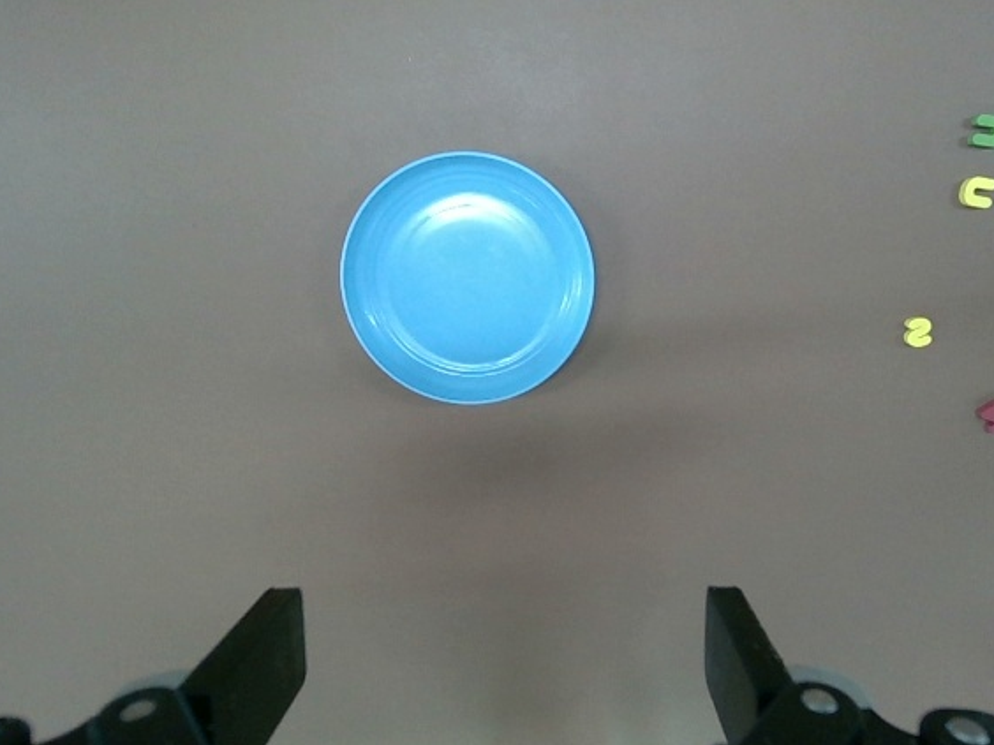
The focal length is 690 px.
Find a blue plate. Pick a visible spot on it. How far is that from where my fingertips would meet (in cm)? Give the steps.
Where the fingertips would meet: pixel (507, 602), depth ≈ 16.4 cm
Blue plate: pixel (467, 273), depth ≈ 54.6 cm
Ahead = object depth - fingertip depth = 54.6 - 16.4 = 38.2 cm
Right of the fingertips ≈ -5.5 cm
Down from the fingertips ≈ -11.8 cm
Distance = √(ahead² + right² + down²) = √(38.2² + (-5.5)² + (-11.8)²) = 40.4 cm
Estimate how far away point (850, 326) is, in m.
0.567
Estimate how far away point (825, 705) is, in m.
0.102
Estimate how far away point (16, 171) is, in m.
0.532
